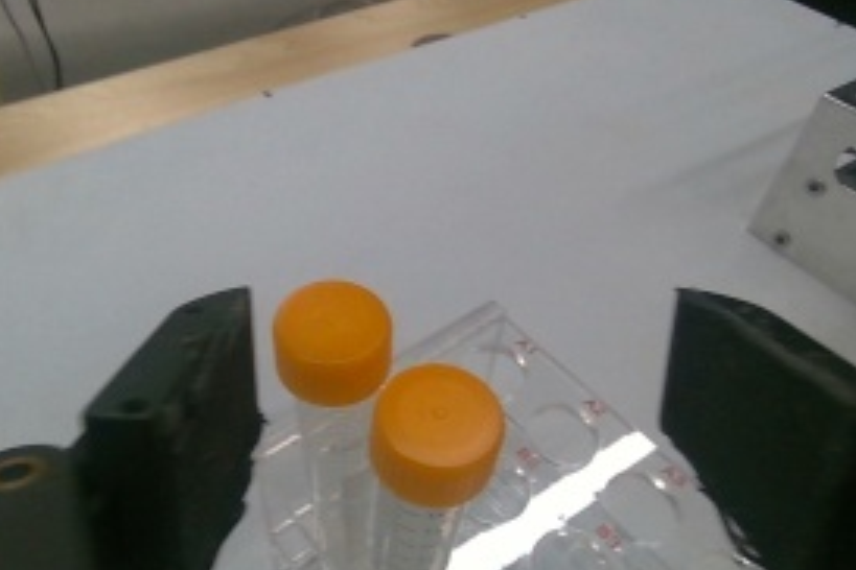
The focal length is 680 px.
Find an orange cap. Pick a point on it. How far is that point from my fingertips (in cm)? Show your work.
Where the fingertips would meet: at (452, 338), depth ≈ 11.2 cm
Orange cap: at (434, 436), depth ≈ 10.2 cm
Forward = object depth − fingertip depth = 10.2 − 11.2 = -1.0 cm
Right of the fingertips ≈ -0.3 cm
Down from the fingertips ≈ 1.5 cm
Distance = √(forward² + right² + down²) = √((-1.0)² + (-0.3)² + 1.5²) = 1.8 cm
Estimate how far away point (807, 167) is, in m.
0.29
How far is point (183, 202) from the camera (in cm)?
32.4
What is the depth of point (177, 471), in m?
0.07
